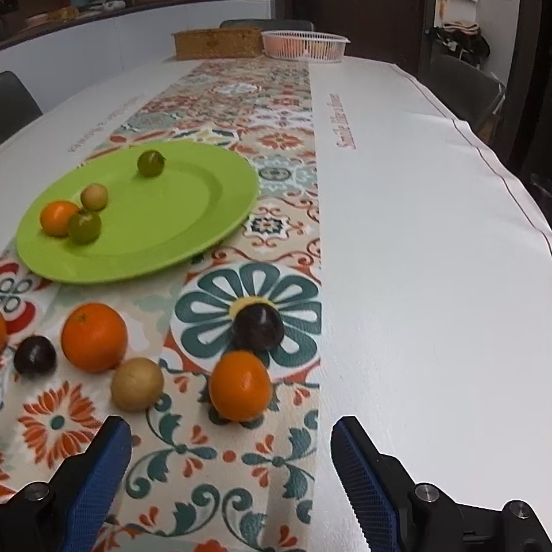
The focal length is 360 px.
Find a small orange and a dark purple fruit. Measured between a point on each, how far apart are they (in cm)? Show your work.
Small orange: at (93, 337), depth ~ 18.2 cm
Dark purple fruit: at (256, 324), depth ~ 18.9 cm
Gap across the image ~ 8.8 cm
Depth gap = 18.9 - 18.2 = 0.7 cm
Straight-line distance = sqrt(gap across the image**2 + depth gap**2) = sqrt(8.8**2 + 0.7**2) = 8.8 cm
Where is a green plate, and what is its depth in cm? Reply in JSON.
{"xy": [161, 220], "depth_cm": 28.1}
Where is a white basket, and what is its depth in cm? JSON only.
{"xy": [282, 44], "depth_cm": 76.3}
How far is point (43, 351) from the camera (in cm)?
19.0
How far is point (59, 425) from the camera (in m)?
0.179
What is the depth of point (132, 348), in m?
0.209
